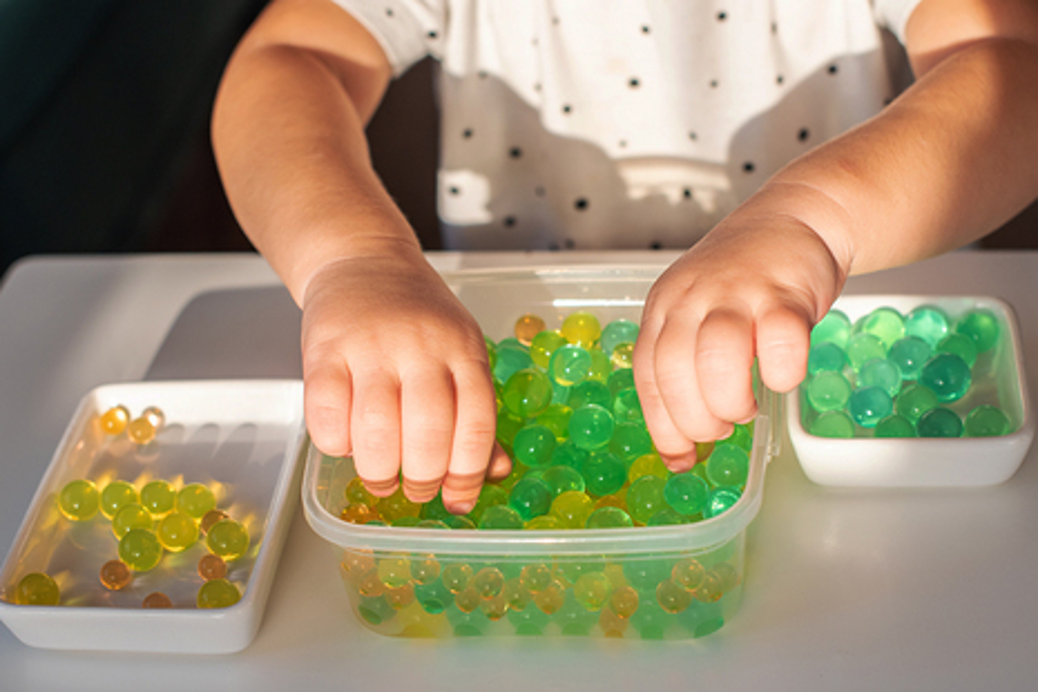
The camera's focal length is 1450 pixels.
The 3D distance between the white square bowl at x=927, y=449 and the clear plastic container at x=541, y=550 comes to 14.7 centimeters.
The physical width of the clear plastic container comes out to 14.1 centimeters.
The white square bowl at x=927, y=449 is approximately 8.4 centimeters in width.
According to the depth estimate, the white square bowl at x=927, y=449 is 50.3 centimeters from the camera.
